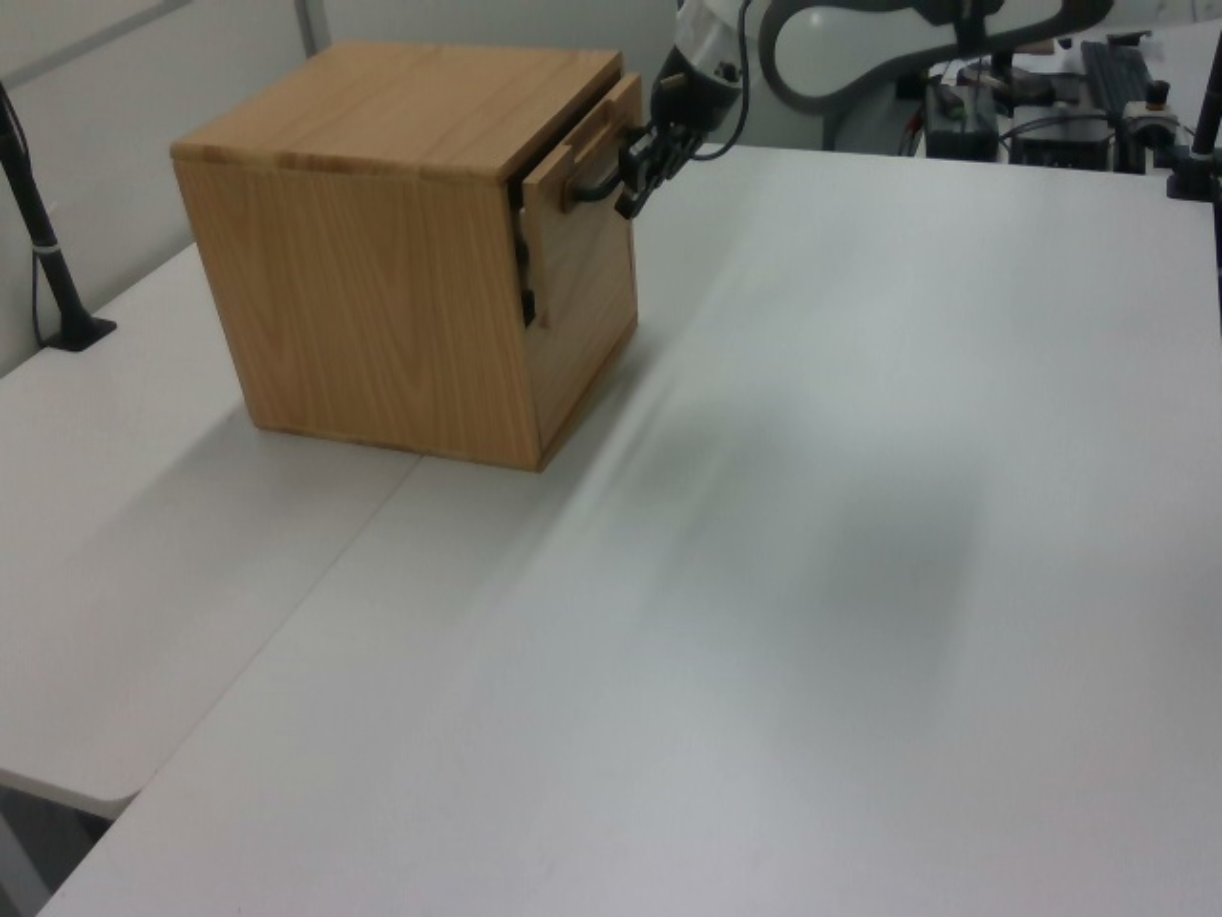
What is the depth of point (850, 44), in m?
0.882
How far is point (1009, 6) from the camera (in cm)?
84.3
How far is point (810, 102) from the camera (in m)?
0.919
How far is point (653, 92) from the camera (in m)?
1.077
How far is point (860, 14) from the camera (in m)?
0.875
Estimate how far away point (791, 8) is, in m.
0.895
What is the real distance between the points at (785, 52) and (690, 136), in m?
0.226
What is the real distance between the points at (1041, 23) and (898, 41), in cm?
10.1
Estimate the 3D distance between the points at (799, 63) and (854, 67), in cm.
4.2
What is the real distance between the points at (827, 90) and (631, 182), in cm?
26.6
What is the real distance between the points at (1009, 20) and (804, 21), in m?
0.148
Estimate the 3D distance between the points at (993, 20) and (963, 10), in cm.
2.3
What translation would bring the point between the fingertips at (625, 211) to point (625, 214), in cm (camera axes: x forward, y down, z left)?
-1.0, 0.6, 0.0
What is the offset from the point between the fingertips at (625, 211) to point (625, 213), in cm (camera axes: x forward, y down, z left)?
-1.7, 0.6, 0.0
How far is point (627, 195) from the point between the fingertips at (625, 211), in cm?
3.0
